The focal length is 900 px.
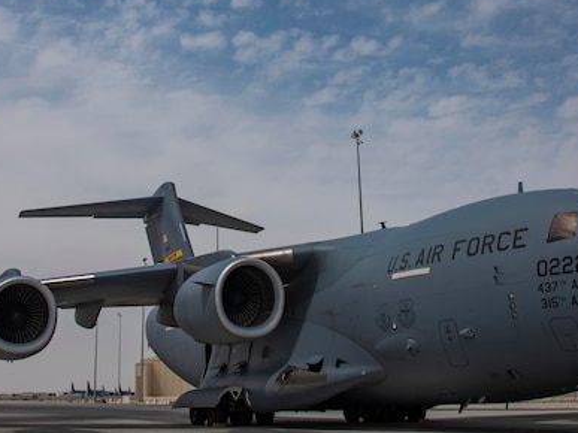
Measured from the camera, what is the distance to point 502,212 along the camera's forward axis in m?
14.6

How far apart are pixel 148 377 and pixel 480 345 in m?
52.4

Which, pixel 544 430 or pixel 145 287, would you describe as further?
pixel 145 287

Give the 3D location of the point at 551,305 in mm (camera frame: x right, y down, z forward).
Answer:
(3796, 1281, 13291)

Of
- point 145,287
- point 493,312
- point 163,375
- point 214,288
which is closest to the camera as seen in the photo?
point 493,312

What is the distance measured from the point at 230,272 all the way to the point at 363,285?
2.50 metres

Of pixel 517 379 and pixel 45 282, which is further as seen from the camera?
pixel 45 282

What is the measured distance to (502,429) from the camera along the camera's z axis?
15.4 metres

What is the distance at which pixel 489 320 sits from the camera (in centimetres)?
1415

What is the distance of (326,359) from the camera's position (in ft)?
56.9

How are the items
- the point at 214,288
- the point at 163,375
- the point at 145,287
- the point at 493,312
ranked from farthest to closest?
1. the point at 163,375
2. the point at 145,287
3. the point at 214,288
4. the point at 493,312

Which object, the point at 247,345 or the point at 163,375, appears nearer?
the point at 247,345

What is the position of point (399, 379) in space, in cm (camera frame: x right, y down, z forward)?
(196, 291, 1631)

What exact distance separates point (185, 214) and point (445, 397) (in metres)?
10.2

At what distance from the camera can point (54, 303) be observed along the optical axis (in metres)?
16.4

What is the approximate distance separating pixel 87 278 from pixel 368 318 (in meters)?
5.69

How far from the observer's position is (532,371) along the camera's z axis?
46.1ft

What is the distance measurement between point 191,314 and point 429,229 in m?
4.66

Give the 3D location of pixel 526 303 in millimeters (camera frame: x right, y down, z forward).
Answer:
(3521, 1294, 13632)

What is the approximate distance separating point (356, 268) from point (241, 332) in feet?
8.41

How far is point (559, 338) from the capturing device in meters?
13.3

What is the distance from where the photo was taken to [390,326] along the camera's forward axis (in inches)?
633

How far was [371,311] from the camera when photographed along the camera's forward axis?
1648 cm
